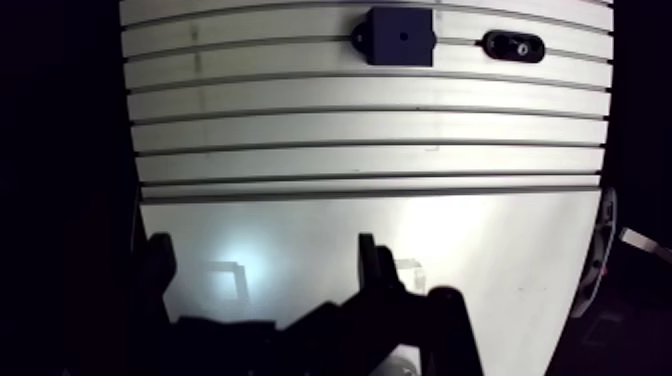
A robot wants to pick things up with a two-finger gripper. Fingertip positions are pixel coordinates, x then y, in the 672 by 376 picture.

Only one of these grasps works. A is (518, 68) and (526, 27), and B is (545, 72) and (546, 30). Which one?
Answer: A

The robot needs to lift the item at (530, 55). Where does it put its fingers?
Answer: [[520, 70], [523, 26]]

